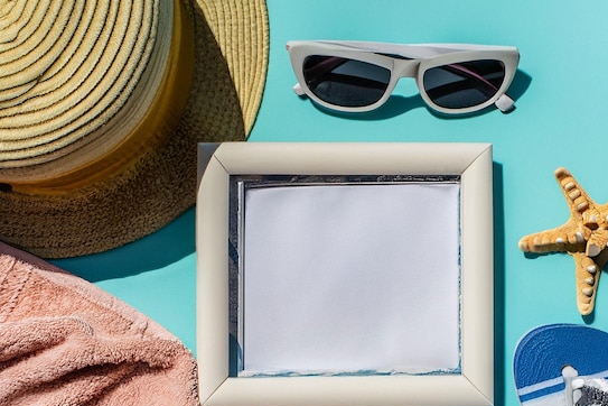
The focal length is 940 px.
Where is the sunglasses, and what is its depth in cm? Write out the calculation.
Position in the image: (392, 63)
Opposite edges: (293, 70), (513, 76)
Size in pixels = √((513 − 293)² + (76 − 70)²) = 220 px
Physical size ≈ 13.9 cm
Depth = focal length × physical size / size in pixels = 940 × 13.9 / 220 = 59.4 cm
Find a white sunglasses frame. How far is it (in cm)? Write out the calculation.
Position in the image: (405, 67)
Opposite edges: (291, 61), (515, 72)
Size in pixels = √((515 − 291)² + (72 − 61)²) = 224 px
Physical size ≈ 14.0 cm
Depth = focal length × physical size / size in pixels = 940 × 14.0 / 224 = 58.8 cm
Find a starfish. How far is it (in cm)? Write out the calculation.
Position in the image: (594, 237)
Opposite edges: (587, 314), (597, 204)
Size in pixels = √((597 − 587)² + (314 − 204)²) = 110 px
Physical size ≈ 7.1 cm
Depth = focal length × physical size / size in pixels = 940 × 7.1 / 110 = 60.7 cm
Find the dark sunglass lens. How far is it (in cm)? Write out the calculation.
Position in the image: (345, 81)
Opposite edges: (304, 73), (386, 88)
Size in pixels = √((386 − 304)² + (88 − 73)²) = 83 px
Physical size ≈ 5.3 cm
Depth = focal length × physical size / size in pixels = 940 × 5.3 / 83 = 60.0 cm
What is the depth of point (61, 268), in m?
0.607
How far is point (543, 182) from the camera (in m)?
0.611
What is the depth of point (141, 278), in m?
0.610
